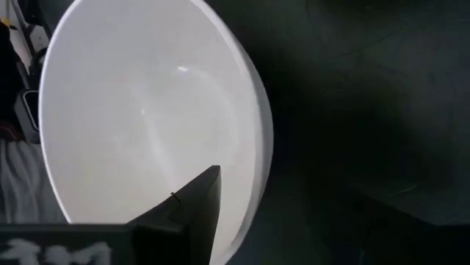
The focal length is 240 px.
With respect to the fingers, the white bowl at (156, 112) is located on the left.
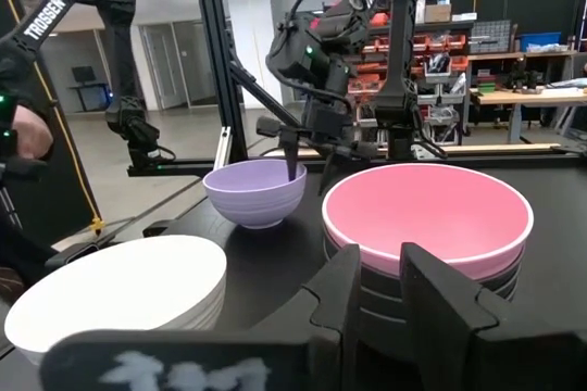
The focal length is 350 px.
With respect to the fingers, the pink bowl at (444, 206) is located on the right.
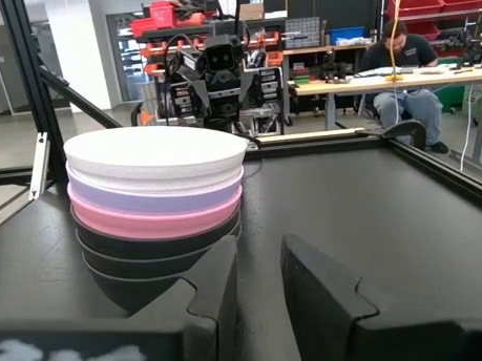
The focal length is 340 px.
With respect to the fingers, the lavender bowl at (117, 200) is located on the left.
